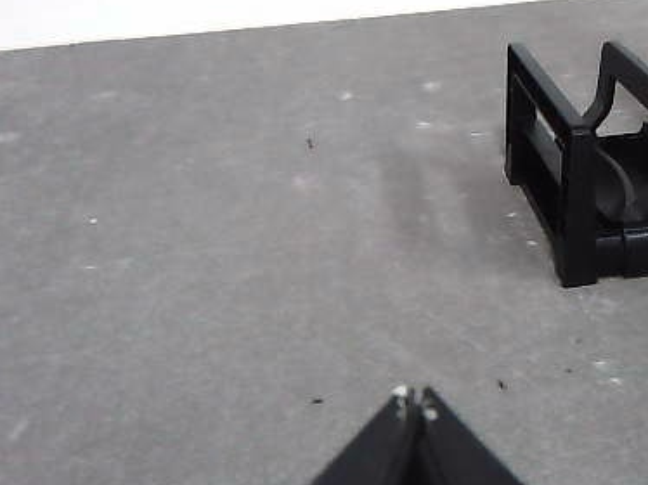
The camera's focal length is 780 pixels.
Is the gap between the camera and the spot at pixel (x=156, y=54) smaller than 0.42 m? No
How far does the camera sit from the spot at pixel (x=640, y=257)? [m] From the viewpoint of this photo, the spot at pixel (x=640, y=257) is 0.350 m away.
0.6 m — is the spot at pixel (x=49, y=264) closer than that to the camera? Yes
